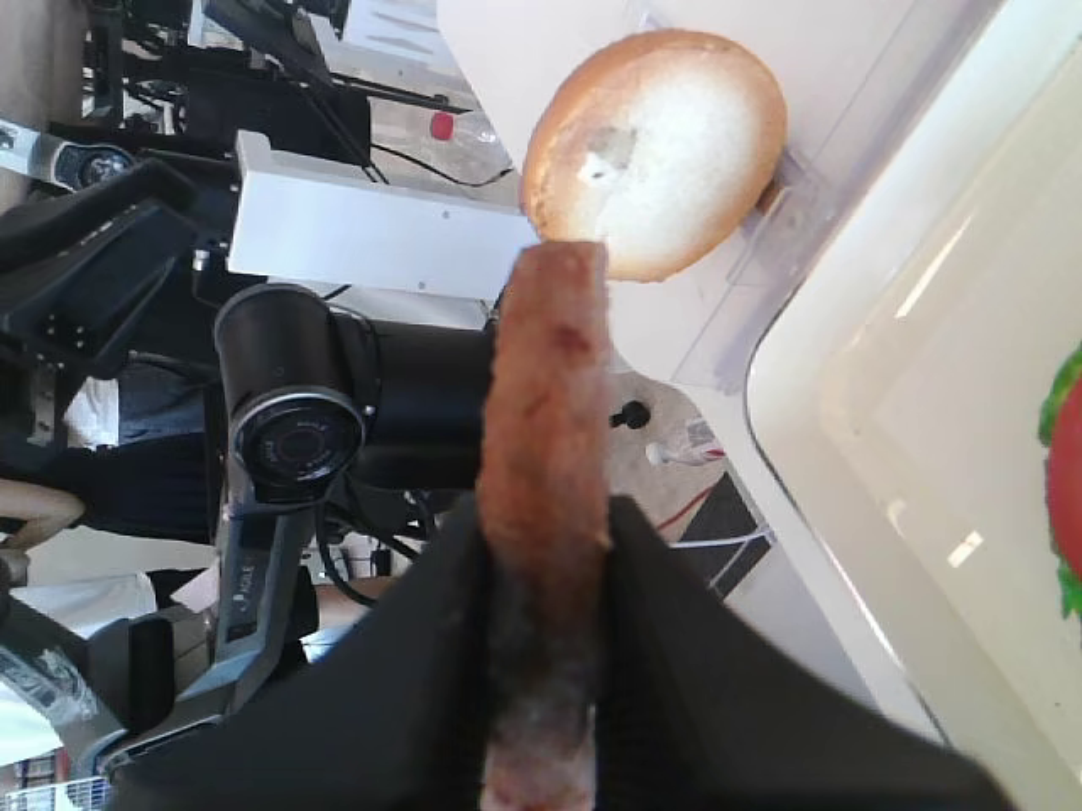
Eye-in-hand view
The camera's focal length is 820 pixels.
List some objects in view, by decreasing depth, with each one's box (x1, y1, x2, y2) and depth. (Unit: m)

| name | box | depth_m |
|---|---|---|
| clear plastic tray | [614, 0, 999, 392] | 0.288 |
| bread bun half | [522, 29, 786, 282] | 0.282 |
| white tray | [749, 54, 1082, 809] | 0.264 |

